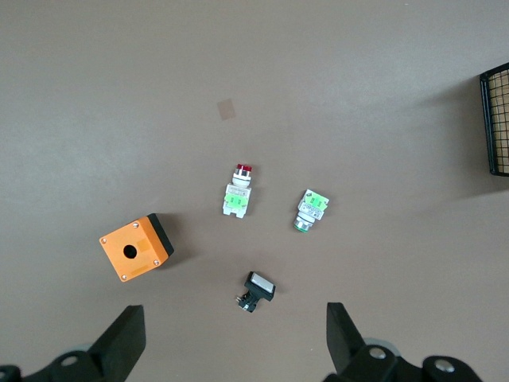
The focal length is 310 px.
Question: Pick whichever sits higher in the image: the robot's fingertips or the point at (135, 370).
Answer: the robot's fingertips

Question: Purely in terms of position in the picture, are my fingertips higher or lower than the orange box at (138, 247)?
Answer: lower

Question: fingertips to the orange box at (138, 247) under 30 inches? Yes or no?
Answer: yes

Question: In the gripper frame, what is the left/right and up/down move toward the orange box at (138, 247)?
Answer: left by 6.6 inches, then down by 1.7 inches

